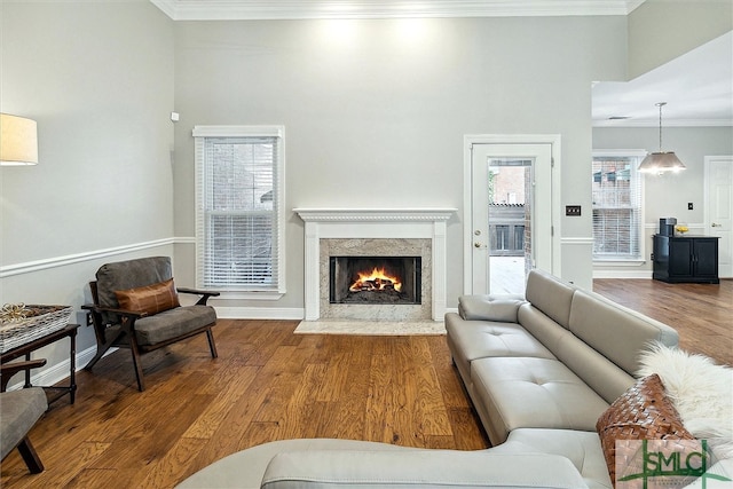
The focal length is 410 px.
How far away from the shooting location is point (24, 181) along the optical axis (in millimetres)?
2752

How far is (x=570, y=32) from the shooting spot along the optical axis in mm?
4555

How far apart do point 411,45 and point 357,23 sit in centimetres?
66

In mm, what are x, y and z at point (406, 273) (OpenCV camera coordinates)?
(474, 343, 4902)

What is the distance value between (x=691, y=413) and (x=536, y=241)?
3.77 metres

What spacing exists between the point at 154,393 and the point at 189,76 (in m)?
3.54

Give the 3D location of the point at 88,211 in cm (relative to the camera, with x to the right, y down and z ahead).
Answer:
(-229, -27, 337)

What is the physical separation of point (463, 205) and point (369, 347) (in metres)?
1.97

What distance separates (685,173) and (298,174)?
715cm

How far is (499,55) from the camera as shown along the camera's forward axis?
15.1 ft

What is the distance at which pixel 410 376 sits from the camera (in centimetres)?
316

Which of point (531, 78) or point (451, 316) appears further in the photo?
point (531, 78)

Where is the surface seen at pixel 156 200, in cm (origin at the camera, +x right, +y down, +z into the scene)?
(-226, -47, 440)

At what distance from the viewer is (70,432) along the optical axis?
235cm

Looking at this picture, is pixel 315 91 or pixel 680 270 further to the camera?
pixel 680 270

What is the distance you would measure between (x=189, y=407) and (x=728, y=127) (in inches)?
375

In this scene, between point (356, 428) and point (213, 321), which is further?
point (213, 321)

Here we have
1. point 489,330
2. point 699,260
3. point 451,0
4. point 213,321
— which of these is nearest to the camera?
point 489,330

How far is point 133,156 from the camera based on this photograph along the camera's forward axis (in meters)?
3.96

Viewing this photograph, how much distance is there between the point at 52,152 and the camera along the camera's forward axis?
2979mm

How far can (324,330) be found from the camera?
4.38 meters

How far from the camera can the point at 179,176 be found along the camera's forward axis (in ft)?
15.6

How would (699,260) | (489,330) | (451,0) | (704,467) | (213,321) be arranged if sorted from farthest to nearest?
(699,260) > (451,0) > (213,321) > (489,330) > (704,467)
